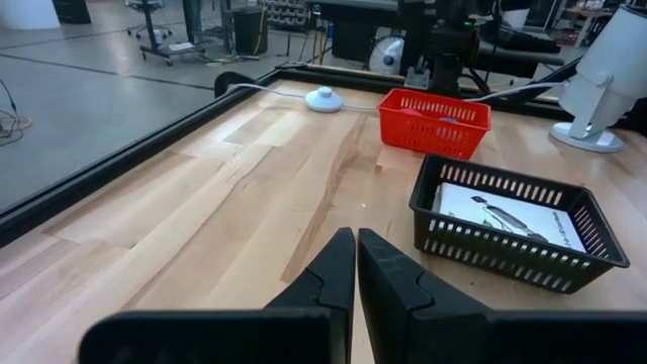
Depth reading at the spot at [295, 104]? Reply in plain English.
Approximately 23.9 in.
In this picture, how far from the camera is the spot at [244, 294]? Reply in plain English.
About 10.8 in from the camera.
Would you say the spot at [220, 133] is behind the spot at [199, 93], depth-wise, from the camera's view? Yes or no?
no
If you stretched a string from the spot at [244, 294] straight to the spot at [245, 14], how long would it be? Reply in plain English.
Roughly 143.8 in in a straight line.
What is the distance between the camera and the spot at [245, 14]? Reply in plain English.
Close to 131.2 in.
